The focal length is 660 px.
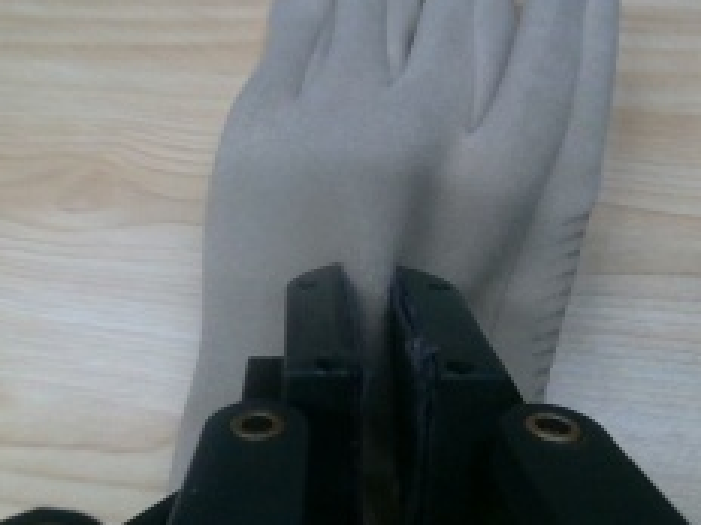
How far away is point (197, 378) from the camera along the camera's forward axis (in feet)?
0.450

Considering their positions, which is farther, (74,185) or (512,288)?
(74,185)

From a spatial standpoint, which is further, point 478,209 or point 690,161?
point 690,161

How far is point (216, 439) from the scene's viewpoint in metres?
0.068

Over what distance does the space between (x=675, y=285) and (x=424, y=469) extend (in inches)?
4.01

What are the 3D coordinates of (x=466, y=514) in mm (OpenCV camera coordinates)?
(14, 30, 78)

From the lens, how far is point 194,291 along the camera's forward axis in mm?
159

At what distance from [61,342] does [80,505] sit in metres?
0.040

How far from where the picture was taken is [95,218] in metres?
0.172

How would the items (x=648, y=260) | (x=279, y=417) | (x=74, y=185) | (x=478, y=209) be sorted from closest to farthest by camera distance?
(x=279, y=417) < (x=478, y=209) < (x=648, y=260) < (x=74, y=185)

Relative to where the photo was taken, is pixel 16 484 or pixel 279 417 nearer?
pixel 279 417

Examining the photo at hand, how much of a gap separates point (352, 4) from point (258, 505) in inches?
5.95

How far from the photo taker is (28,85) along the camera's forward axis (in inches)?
7.84

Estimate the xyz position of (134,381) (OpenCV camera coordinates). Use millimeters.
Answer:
(-50, 28, 147)

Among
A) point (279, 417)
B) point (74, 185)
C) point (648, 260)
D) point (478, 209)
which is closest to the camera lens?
point (279, 417)

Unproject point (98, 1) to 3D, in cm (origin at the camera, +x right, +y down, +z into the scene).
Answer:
(-8.4, -8.7, 21.7)

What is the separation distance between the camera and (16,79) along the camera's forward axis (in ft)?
0.660

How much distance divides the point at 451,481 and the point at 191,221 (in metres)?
0.112

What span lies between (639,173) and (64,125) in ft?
0.520

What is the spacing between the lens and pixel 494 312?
0.130 meters

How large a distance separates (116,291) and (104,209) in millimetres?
26

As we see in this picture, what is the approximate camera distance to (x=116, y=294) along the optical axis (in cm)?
16.0

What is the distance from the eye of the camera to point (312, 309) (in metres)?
0.091
